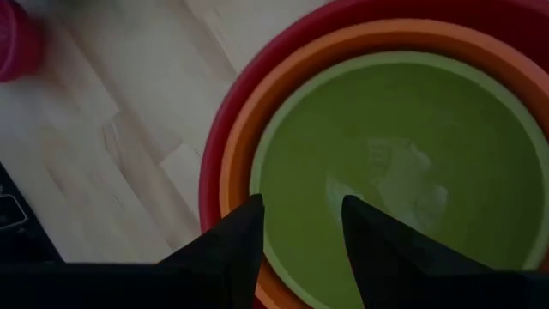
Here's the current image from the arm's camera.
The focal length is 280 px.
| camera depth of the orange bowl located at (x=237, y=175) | 19.9 centimetres |
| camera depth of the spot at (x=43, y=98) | 34.8 centimetres |
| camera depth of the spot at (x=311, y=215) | 22.6 centimetres |
